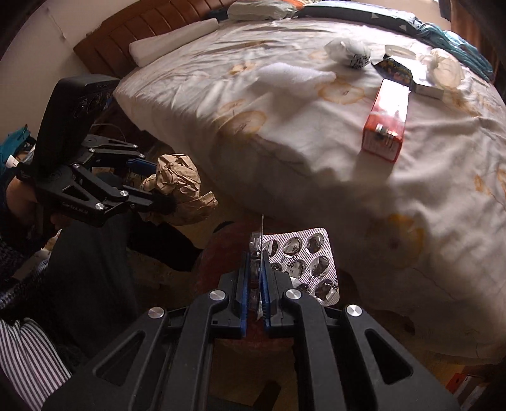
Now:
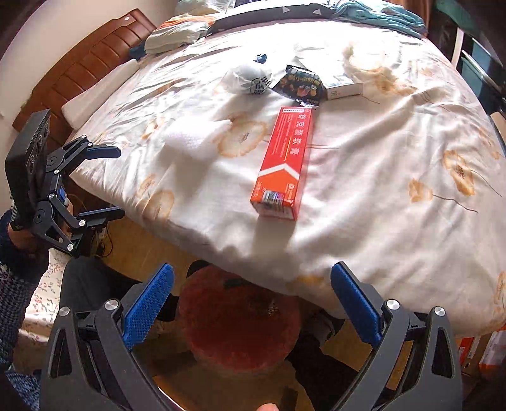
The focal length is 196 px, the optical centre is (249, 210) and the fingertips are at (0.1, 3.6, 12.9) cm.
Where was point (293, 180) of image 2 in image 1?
[400, 126]
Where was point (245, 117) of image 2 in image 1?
[344, 79]
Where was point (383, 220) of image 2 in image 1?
[457, 193]
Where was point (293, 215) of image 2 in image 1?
[395, 156]
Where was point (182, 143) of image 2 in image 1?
[284, 78]
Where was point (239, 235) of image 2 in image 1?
[339, 161]
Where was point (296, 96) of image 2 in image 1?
[393, 78]
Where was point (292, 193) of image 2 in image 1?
[400, 134]
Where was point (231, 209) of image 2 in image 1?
[332, 138]
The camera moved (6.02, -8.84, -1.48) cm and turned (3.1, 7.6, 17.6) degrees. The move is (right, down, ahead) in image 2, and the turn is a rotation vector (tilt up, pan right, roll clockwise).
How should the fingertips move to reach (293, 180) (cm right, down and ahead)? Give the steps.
In image 1: (400, 126)
Lens distortion: too large to triangulate
Depth by eye ≈ 17.5 cm
Right of the camera = (x - centre x) × depth / focal length = (293 - 249) × 17.5 / 196 = 3.9 cm
Down from the camera = (y - centre y) × depth / focal length = (180 - 210) × 17.5 / 196 = -2.7 cm
Offset = (right, down, depth) - fingertips = (3.9, -2.7, 17.5) - (0.1, 3.6, 12.9) = (3.8, -6.3, 4.6) cm
Would closing now pinch that exact spot? no
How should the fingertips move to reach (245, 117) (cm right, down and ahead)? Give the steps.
In image 1: (344, 79)
Lens distortion: too large to triangulate
Depth by eye ≈ 28.4 cm
Right of the camera ≈ -0.7 cm
Down from the camera ≈ -14.8 cm
Offset = (right, down, depth) - fingertips = (-0.7, -14.8, 28.4) - (0.1, 3.6, 12.9) = (-0.8, -18.4, 15.5) cm
Would closing now pinch that exact spot? no
